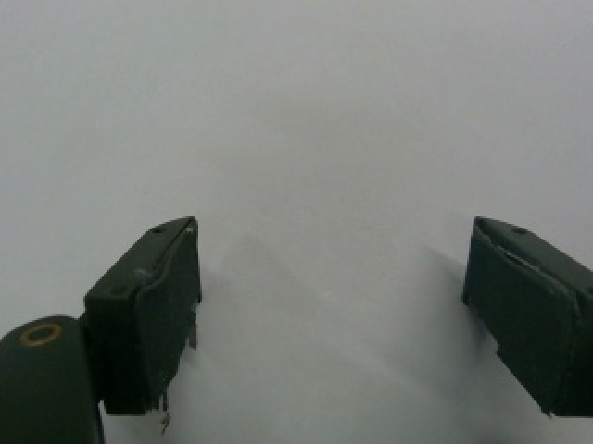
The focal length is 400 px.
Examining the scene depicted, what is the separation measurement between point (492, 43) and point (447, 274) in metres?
0.118

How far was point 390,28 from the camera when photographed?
0.602 ft

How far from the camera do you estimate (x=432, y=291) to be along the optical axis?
0.418 feet

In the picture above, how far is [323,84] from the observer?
0.545 ft

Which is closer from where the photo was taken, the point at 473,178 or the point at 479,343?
the point at 479,343

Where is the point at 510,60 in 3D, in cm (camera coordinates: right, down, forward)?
(9.5, -7.2, 17.8)

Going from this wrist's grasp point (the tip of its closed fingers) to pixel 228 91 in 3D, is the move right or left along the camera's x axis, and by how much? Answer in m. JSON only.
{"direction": "left", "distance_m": 0.037}

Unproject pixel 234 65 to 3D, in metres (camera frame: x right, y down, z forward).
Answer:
(-0.026, -0.066, 0.168)

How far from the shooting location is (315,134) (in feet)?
0.508

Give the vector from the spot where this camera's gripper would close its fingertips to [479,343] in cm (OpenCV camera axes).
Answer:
(4.1, 2.5, -0.2)

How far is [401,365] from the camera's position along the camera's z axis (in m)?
0.118

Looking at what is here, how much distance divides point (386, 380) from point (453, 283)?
0.125 ft

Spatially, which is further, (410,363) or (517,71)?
(517,71)

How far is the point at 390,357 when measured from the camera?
0.390 feet

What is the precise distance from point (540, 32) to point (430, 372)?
0.168m

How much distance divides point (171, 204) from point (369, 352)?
8.2cm

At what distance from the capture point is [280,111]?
6.26 inches

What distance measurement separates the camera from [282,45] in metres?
0.173

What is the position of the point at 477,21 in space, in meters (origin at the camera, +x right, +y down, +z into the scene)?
(0.085, -0.095, 0.188)

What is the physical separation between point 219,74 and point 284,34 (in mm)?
36

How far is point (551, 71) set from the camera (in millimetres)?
176

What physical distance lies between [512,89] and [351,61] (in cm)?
7.0

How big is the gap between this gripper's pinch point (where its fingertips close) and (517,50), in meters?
0.143

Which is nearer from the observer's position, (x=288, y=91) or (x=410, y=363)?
(x=410, y=363)

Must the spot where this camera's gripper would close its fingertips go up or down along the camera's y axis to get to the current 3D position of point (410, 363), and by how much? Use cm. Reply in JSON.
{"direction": "down", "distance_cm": 3.3}
